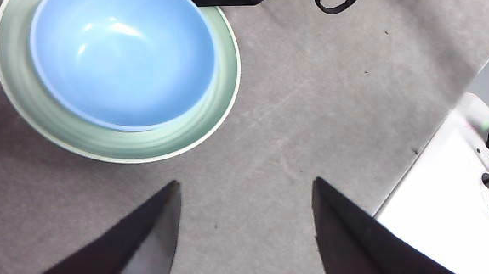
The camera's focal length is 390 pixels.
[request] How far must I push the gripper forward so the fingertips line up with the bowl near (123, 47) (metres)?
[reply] ~0.237 m
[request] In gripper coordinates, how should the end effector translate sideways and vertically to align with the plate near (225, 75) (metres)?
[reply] left by 0.022 m; down by 0.037 m
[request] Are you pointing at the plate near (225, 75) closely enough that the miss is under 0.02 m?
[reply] no
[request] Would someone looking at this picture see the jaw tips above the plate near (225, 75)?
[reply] no
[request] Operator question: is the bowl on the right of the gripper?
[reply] no
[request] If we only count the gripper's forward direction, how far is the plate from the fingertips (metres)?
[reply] ~0.244 m
